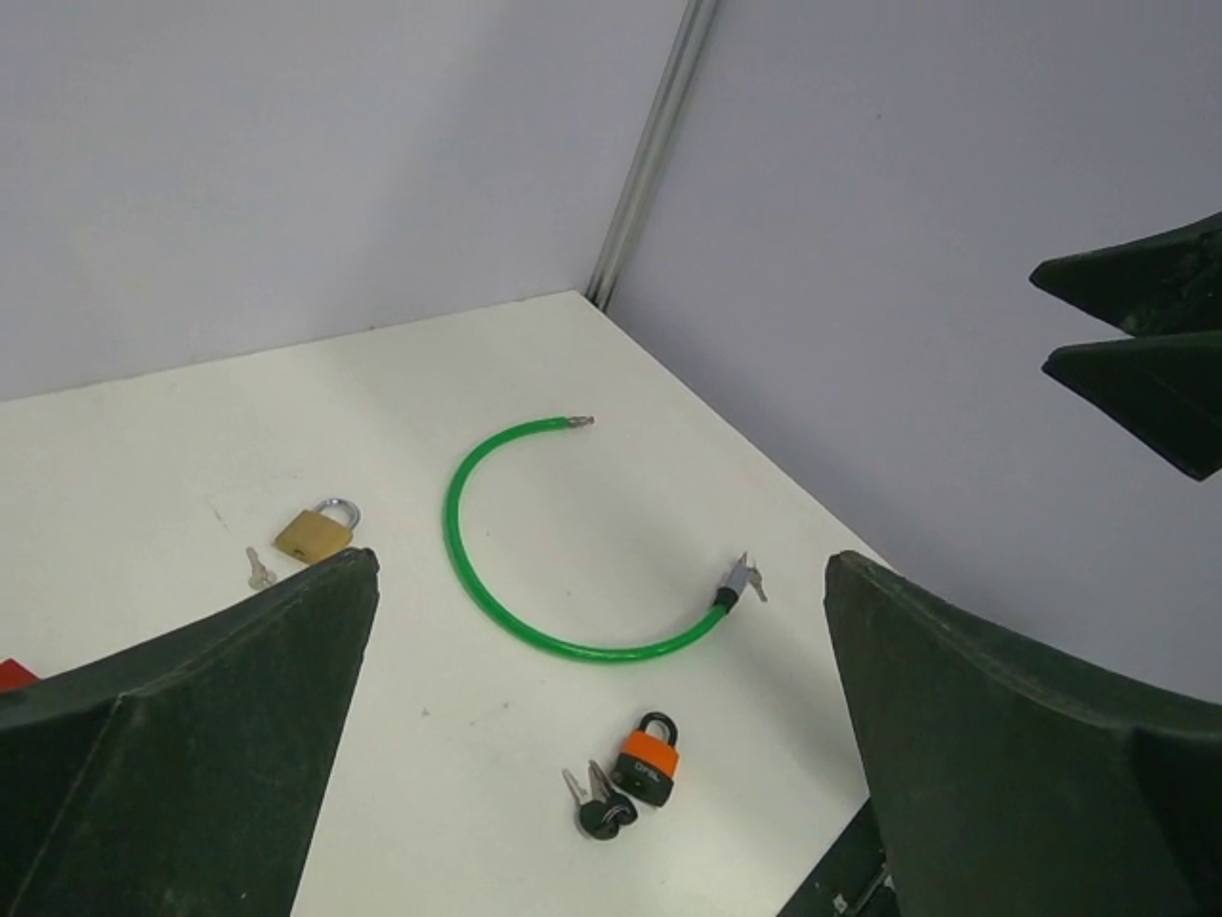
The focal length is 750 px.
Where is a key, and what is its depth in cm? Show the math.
Position in the image: (596, 822)
Edges: (565, 770), (607, 840)
Apparent size = √((607 - 565)² + (840 - 770)²) = 82 px
Physical size ≈ 5.8 cm
Depth = focal length · physical size / apparent size = 750 · 5.8 / 82 = 53.0 cm
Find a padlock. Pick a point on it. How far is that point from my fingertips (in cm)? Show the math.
Where the fingertips would meet: at (596, 563), depth ≈ 14.9 cm
Padlock: at (646, 765), depth ≈ 54.7 cm
Forward = object depth - fingertip depth = 54.7 - 14.9 = 39.8 cm
Right of the fingertips ≈ 2.6 cm
Down from the fingertips ≈ 19.9 cm
Distance = √(forward² + right² + down²) = √(39.8² + 2.6² + 19.9²) = 44.6 cm
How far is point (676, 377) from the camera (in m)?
1.049
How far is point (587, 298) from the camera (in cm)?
109.5
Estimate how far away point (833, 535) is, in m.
0.852
